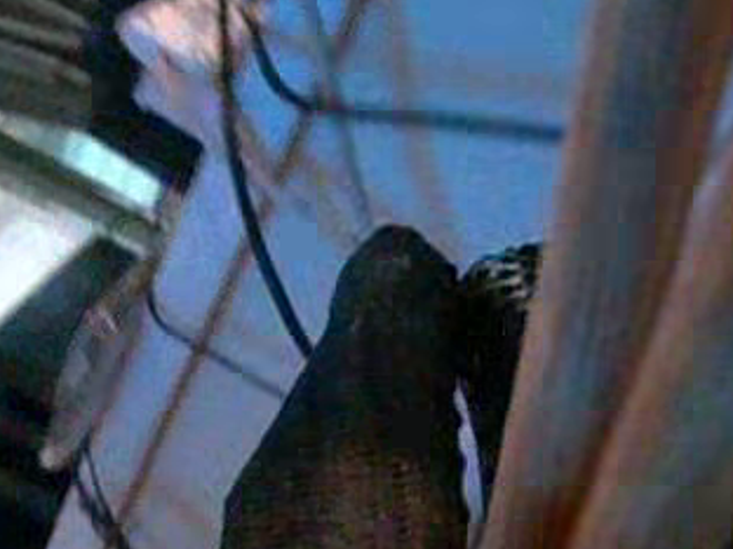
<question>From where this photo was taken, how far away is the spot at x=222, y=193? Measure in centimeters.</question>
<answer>50.3</answer>
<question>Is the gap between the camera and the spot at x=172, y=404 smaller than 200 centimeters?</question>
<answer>yes</answer>
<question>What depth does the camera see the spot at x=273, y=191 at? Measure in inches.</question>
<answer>19.0</answer>
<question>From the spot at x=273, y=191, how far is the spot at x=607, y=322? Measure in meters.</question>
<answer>0.423</answer>
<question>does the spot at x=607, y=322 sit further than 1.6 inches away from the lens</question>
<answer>yes</answer>
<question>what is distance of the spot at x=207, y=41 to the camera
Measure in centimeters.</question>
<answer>48.7</answer>
